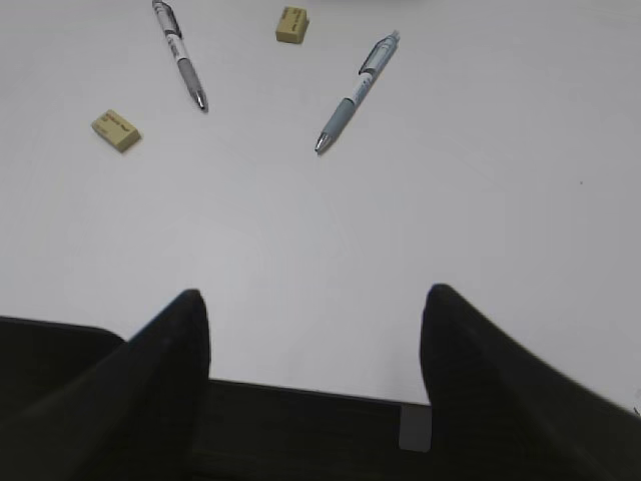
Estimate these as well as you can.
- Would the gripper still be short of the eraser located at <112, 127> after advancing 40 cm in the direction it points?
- nope
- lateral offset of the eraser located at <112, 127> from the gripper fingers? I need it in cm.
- 15.5 cm to the left
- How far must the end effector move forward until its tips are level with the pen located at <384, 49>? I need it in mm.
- ~348 mm
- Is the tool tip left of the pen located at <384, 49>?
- yep
